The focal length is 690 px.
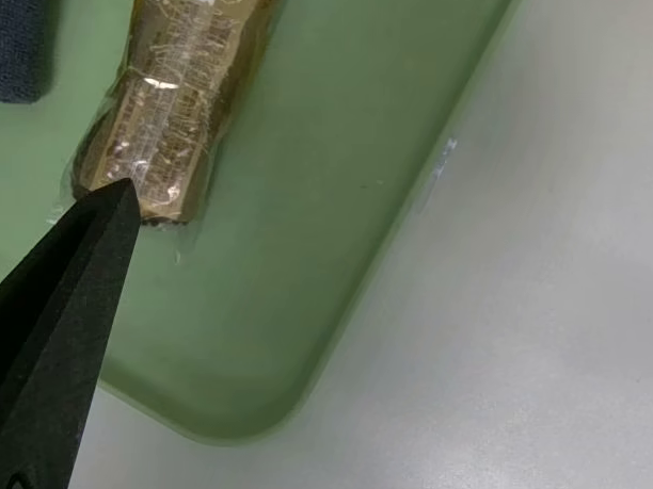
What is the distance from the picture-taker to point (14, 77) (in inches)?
9.39

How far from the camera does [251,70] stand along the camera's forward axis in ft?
0.81

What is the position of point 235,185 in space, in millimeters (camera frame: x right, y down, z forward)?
(-34, -22, 261)

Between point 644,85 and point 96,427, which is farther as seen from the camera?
point 96,427

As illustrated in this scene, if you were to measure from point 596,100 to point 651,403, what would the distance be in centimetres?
11.0

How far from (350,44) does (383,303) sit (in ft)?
0.32

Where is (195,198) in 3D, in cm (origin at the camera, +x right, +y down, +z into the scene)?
(-4.5, -1.6, 24.2)

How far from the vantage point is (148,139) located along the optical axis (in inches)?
9.16

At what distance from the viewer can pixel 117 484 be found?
26.5cm

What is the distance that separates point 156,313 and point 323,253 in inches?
2.67

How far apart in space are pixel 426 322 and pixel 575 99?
0.320ft

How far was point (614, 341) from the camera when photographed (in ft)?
0.81

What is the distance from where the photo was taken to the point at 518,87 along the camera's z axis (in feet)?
0.82

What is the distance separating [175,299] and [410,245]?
9.0 centimetres

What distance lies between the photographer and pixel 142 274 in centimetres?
26.5

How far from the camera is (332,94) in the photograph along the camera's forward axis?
0.26 meters

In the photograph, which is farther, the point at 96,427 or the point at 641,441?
the point at 96,427

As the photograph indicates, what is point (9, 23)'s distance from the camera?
233 mm

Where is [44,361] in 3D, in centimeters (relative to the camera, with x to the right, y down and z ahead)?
(-3.3, 1.4, 8.1)

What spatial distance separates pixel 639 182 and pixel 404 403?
0.12 meters
